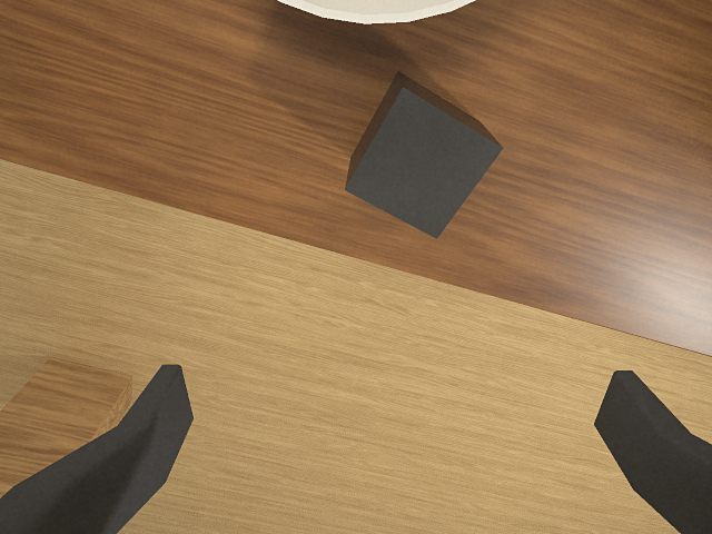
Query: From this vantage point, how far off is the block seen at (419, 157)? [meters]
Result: 0.2 meters, roughly.
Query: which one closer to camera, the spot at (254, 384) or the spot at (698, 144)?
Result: That's the spot at (698, 144).
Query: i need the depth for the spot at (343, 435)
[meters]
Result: Somewhere near 1.6 meters.
